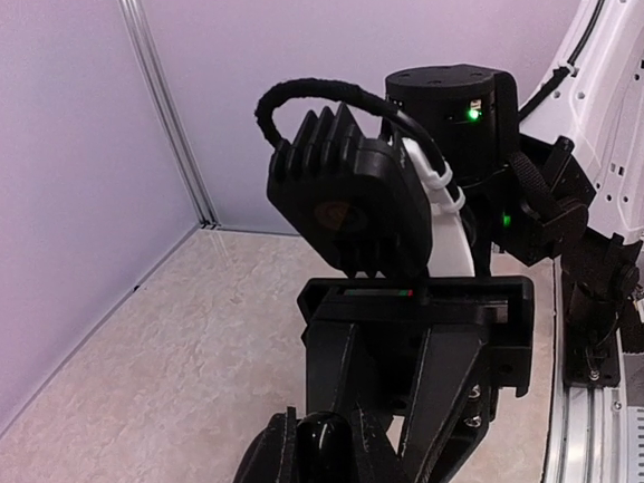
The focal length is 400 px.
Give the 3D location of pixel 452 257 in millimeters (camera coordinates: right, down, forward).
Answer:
(50, 6, 145)

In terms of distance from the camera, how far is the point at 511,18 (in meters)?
0.43

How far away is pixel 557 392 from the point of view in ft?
1.17

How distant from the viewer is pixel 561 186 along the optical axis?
21.1 centimetres

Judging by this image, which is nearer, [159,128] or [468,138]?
[468,138]

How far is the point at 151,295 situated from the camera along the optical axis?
0.68 m

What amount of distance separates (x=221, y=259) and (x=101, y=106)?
377mm

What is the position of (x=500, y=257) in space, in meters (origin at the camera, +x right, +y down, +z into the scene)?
(0.272, 0.025, 0.560)

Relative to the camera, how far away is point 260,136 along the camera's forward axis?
73.1cm

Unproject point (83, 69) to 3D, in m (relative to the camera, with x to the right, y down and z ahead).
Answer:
(-0.437, -0.313, 0.583)

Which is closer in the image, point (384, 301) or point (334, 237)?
point (334, 237)

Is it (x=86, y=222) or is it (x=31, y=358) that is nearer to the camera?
(x=31, y=358)

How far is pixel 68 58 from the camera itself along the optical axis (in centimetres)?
55.2

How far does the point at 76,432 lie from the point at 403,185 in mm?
579

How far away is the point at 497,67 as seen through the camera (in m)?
0.48

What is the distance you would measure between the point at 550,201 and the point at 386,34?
0.43 meters

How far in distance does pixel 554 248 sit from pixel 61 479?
0.60 meters

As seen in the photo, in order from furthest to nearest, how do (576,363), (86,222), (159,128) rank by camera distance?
1. (159,128)
2. (86,222)
3. (576,363)

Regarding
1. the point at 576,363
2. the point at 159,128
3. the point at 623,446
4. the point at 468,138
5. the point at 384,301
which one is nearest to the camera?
the point at 384,301

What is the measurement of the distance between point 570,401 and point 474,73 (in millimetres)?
360

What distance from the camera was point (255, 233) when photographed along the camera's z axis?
0.81m

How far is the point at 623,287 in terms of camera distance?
31.5cm

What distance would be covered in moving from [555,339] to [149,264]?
0.74 metres
